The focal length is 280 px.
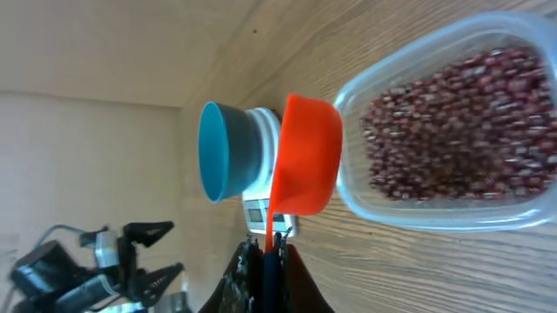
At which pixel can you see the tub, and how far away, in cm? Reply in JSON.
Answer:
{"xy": [452, 138], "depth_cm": 20.2}

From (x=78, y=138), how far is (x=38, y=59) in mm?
353

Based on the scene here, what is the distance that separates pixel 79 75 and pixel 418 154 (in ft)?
2.959

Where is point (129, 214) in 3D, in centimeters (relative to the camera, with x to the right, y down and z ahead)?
(-56.1, 22.6, 107.2)

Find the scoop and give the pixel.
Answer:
[304,156]

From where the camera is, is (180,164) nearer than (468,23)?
No

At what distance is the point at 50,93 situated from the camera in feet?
2.948

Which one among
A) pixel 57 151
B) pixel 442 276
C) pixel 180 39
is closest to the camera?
pixel 442 276

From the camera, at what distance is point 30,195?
909 mm

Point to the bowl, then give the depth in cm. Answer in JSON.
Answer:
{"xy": [225, 152], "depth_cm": 40.1}

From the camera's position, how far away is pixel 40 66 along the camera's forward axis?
72.8cm

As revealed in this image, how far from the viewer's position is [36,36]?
601 millimetres

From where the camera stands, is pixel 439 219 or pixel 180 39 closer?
pixel 439 219

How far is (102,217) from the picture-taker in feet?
3.354

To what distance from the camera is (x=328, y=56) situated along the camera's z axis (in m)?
0.365

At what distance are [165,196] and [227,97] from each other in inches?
25.32

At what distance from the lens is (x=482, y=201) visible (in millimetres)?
181

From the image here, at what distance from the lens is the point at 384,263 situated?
293 millimetres

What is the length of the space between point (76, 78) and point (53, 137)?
271mm

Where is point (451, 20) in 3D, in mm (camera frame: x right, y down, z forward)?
(145, -112, 231)
